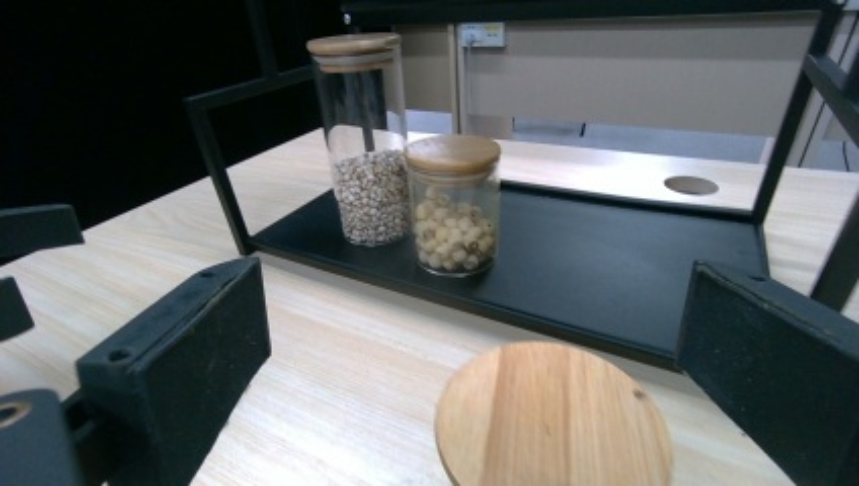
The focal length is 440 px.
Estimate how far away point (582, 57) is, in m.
1.73
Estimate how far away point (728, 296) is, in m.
0.08
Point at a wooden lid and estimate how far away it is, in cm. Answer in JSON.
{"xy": [554, 416], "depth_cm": 16.1}
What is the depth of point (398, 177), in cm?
37.7
